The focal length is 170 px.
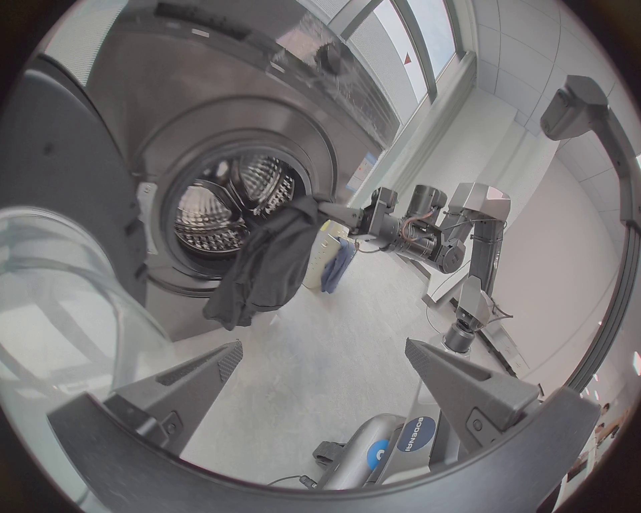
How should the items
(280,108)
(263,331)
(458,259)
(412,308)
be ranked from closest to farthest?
(280,108)
(458,259)
(263,331)
(412,308)

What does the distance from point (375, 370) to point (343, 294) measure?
1.680 ft

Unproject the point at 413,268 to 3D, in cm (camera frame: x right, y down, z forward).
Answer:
(145.3, 18.7, 248.1)

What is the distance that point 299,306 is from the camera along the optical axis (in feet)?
2.821

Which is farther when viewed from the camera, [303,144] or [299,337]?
[299,337]

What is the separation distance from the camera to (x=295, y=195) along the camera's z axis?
16.29 inches

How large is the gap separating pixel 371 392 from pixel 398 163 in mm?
1991

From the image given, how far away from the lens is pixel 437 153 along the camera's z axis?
5.838 ft

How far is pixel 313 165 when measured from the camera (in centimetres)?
33.8

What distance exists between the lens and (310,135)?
0.274m

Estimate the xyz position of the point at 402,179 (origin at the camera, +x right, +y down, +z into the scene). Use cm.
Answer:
(95.9, -89.1, 180.9)

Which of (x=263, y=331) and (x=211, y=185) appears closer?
(x=211, y=185)

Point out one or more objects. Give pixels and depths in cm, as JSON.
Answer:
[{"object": "basket", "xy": [321, 251], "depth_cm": 85.3}]

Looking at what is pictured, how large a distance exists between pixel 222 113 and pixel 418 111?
7.242 ft

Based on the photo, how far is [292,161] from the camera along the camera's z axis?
292 mm

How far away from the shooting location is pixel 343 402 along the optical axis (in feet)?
1.853

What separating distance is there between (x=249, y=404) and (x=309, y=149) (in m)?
0.720

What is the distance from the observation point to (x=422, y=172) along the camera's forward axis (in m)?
1.950
